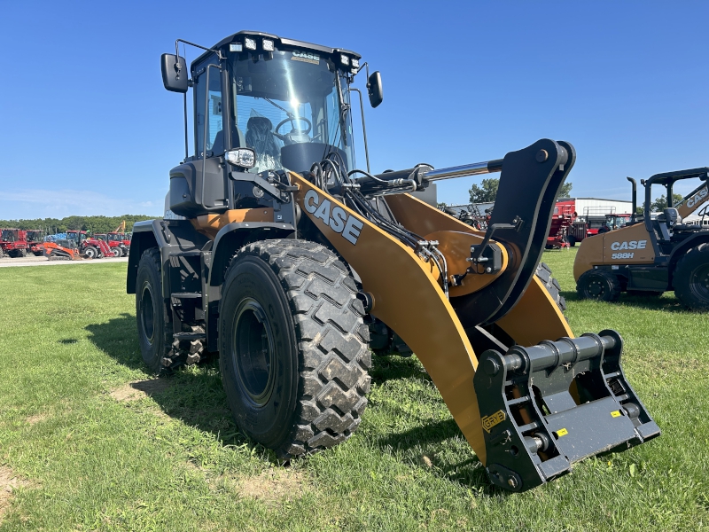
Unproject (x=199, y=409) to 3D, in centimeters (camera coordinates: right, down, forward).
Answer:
(-126, 117, 417)

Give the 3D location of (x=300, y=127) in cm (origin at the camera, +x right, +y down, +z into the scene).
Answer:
(-50, -128, 473)

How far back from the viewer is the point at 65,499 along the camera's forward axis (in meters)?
2.73

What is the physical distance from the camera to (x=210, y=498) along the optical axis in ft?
8.87

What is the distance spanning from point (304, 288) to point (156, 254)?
3214 millimetres

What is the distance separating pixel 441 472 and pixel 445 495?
0.22 meters

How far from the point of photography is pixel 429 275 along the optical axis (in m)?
2.88

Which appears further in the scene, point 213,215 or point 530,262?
point 213,215

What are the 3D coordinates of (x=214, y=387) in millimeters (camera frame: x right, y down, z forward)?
(-1272, 1102, 4664)

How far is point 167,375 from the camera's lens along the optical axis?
5266 mm

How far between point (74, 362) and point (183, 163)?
2709 millimetres

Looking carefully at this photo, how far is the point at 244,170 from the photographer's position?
4105mm

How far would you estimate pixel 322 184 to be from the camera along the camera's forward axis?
4035mm

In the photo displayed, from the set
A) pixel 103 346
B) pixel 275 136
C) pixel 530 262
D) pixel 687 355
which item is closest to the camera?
pixel 530 262

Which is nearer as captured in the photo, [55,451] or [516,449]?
[516,449]

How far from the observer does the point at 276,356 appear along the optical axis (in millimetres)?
3025

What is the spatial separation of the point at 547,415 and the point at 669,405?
1.88 meters

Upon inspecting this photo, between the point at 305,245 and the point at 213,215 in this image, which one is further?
the point at 213,215

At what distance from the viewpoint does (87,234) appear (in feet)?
147

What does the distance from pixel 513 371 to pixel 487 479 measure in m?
0.61

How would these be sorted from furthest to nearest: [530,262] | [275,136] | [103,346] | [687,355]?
1. [103,346]
2. [687,355]
3. [275,136]
4. [530,262]

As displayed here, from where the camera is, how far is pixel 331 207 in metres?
3.49

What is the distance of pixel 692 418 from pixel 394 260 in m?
2.45
